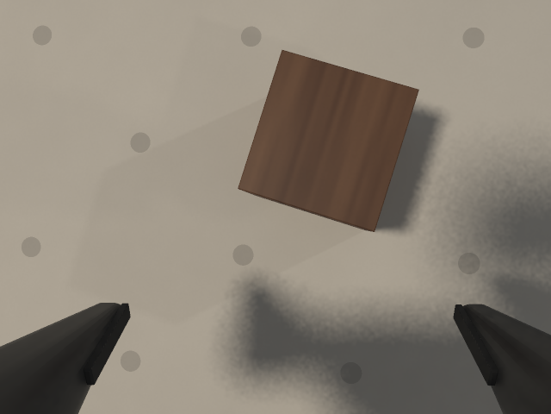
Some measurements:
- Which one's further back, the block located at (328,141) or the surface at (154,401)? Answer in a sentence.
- The surface at (154,401) is deeper.
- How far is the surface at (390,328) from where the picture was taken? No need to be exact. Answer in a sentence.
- I'd estimate 0.17 m.
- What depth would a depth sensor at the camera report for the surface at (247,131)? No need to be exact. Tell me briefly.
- Around 0.18 m.
